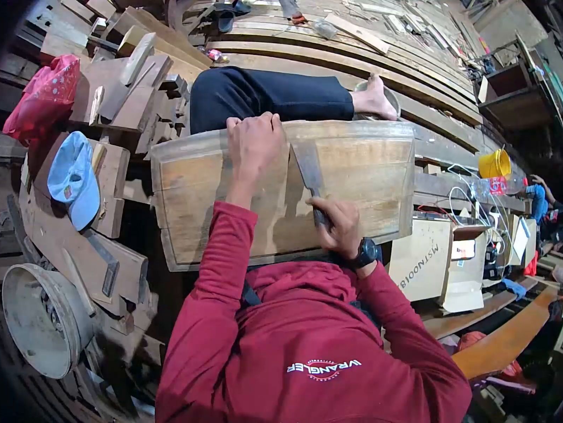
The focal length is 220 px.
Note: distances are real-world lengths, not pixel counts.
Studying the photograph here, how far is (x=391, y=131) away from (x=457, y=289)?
2.203 ft

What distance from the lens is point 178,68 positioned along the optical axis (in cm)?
71.0

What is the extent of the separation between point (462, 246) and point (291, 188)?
0.796 metres

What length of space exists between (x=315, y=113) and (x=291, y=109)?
2.33 inches

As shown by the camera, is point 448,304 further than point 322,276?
Yes

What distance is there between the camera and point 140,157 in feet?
1.714

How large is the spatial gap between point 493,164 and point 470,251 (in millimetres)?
1331

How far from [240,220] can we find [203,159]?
0.131 metres

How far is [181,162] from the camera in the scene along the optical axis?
1.214 feet

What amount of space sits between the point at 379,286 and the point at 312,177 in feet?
0.855

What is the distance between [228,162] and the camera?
0.377 meters

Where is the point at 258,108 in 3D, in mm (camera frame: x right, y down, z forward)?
(-51, -215, 415)

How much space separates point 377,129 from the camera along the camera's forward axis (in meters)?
0.415

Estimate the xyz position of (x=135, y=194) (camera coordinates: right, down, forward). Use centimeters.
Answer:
(-50.7, -5.6, 62.0)

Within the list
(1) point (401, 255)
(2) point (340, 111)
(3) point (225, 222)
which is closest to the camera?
(3) point (225, 222)

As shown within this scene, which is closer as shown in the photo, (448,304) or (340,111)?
(340,111)

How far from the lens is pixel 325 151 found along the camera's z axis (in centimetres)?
40.3

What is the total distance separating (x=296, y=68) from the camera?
98.9 cm

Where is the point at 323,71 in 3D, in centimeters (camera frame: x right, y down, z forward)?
(22.8, -79.5, 102.0)

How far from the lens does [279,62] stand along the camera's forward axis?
101.9 cm

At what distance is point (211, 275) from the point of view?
342 millimetres

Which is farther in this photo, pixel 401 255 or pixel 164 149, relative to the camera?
pixel 401 255

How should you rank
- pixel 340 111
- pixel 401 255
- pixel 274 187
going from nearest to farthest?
pixel 274 187, pixel 340 111, pixel 401 255
